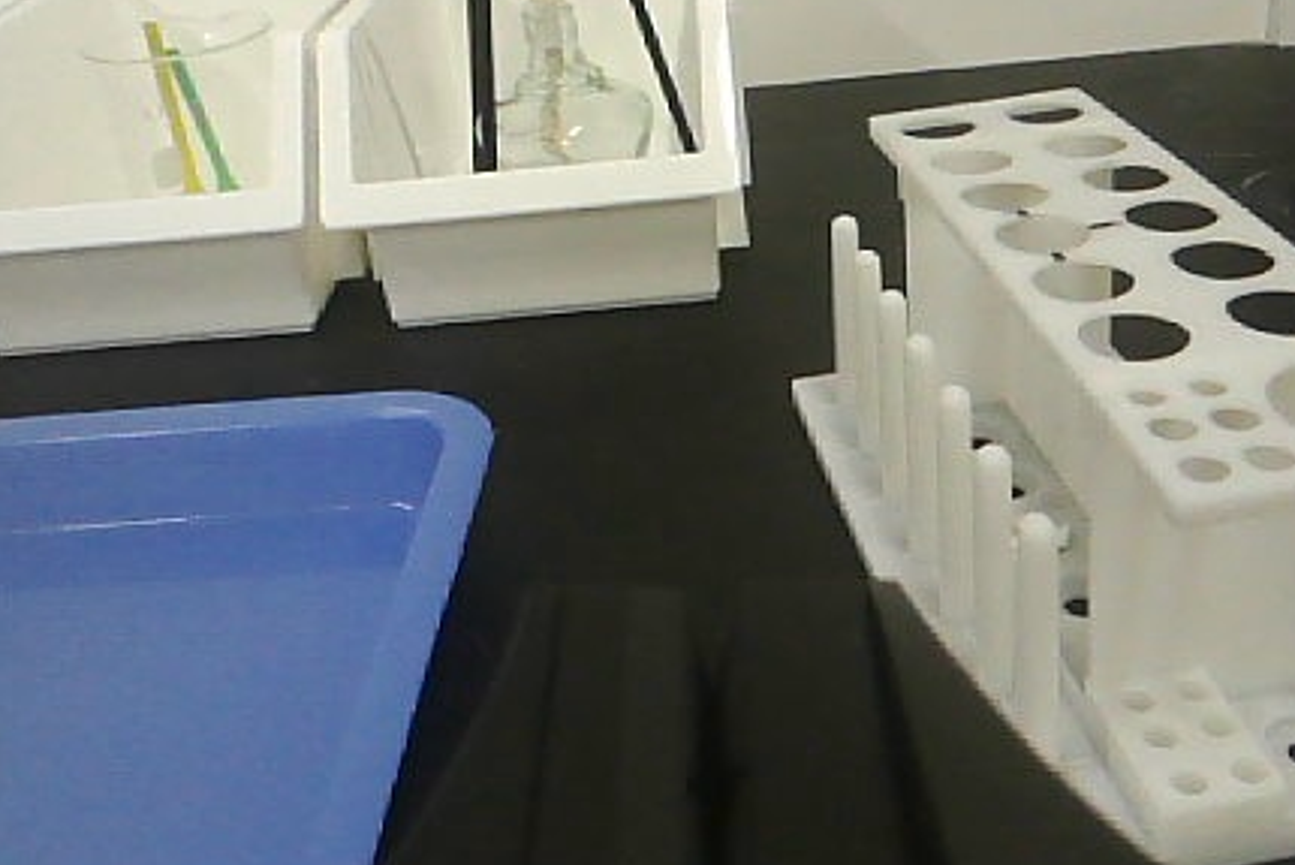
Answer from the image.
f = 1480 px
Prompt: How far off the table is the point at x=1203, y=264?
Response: Its height is 94mm.

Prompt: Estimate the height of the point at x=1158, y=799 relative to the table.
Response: Its height is 15mm.

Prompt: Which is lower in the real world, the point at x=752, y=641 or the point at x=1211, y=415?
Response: The point at x=1211, y=415 is lower.

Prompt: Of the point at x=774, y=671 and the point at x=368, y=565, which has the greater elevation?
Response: It's the point at x=774, y=671.

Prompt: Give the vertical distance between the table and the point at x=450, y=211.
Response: Its height is 57mm.

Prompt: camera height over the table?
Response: It's 256mm up.

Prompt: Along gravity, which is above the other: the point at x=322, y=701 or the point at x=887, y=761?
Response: It's the point at x=887, y=761.

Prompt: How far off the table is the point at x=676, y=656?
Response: Its height is 192mm.

